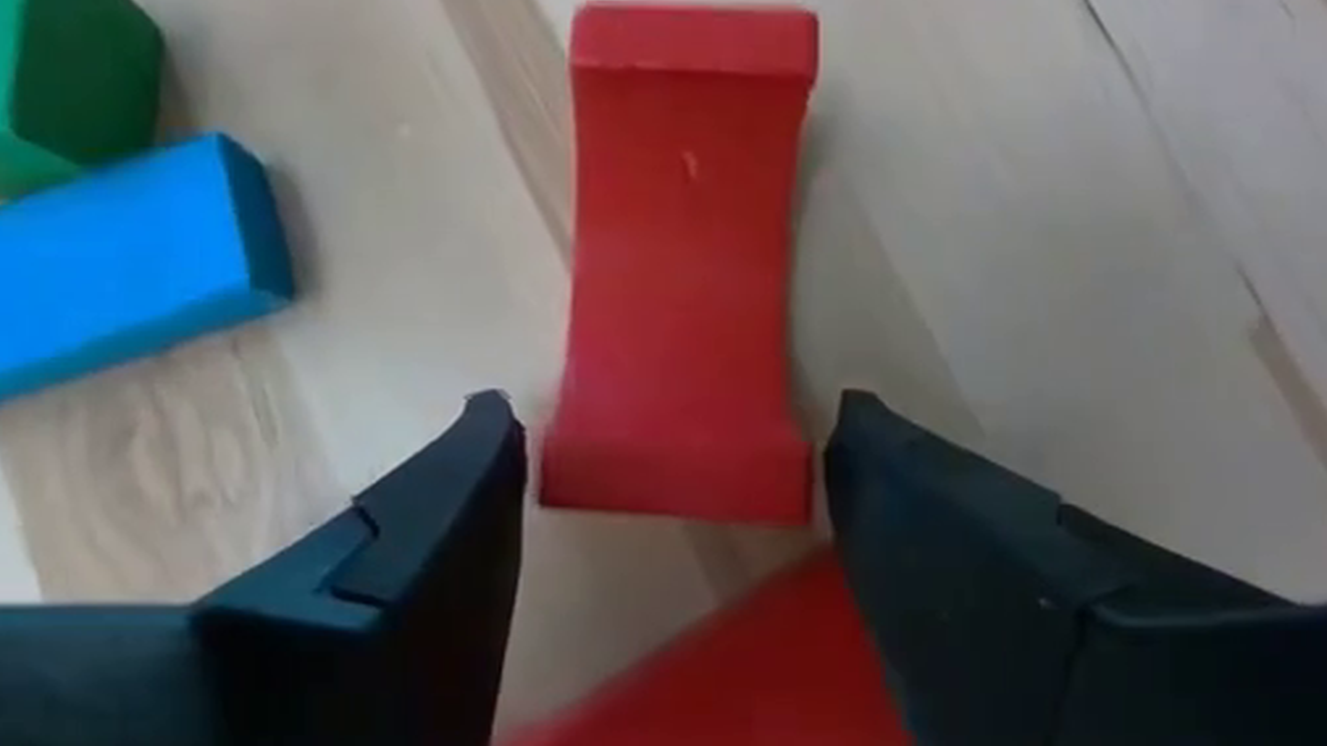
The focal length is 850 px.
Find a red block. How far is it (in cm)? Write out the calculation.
Position in the image: (676, 442)
Opposite edges: (674, 513), (697, 7)
Apparent size = sqrt((697 - 674)^2 + (513 - 7)^2) = 507 px
Physical size: about 6.3 cm
Distance = focal length * physical size / apparent size = 850 * 6.3 / 507 = 10.6 cm
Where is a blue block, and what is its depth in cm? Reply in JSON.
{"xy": [56, 285], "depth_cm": 11.5}
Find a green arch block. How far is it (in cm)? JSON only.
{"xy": [11, 101], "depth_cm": 10.6}
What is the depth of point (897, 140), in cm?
12.7
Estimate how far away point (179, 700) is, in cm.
3.6
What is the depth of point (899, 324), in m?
0.123
